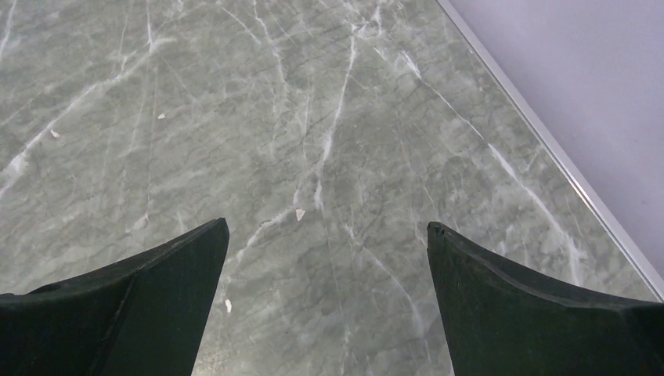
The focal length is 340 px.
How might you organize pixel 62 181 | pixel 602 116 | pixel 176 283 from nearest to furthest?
pixel 176 283, pixel 62 181, pixel 602 116

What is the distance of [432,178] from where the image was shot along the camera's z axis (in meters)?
0.252

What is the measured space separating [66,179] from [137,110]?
0.070 m

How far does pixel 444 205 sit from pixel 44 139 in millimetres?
298

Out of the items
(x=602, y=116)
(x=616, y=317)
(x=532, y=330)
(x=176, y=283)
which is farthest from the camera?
(x=602, y=116)

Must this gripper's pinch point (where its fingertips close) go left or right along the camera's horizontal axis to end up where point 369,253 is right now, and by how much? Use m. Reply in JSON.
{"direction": "right", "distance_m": 0.027}

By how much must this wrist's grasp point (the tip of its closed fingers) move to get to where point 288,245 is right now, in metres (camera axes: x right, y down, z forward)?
(-0.027, 0.021, 0.078)

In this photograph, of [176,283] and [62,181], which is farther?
[62,181]

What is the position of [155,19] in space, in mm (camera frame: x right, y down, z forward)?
(-162, -147, 298)

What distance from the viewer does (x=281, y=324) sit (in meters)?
0.209

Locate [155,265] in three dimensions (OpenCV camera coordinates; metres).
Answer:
(-0.050, 0.022, 0.093)

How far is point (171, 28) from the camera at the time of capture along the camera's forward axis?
0.295 meters

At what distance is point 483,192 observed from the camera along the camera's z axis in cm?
25.0

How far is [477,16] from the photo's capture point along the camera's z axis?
0.339 metres

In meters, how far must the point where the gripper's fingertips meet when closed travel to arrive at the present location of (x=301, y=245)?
0.084

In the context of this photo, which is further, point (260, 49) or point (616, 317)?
point (260, 49)

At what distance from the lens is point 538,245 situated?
0.775 ft

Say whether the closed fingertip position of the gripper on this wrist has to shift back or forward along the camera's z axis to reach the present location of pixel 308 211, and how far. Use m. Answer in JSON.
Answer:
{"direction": "forward", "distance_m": 0.088}

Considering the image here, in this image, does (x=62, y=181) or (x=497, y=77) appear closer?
(x=62, y=181)

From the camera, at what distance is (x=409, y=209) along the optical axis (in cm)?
24.2

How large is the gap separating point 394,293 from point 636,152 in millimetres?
212

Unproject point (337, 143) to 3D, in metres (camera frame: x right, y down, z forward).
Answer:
(-0.001, -0.032, 0.259)

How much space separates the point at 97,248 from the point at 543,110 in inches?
14.53

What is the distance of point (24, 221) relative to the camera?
22.5 centimetres

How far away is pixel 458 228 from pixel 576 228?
88mm

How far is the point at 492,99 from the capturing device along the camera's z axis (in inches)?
11.13

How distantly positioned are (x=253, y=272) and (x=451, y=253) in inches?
5.67
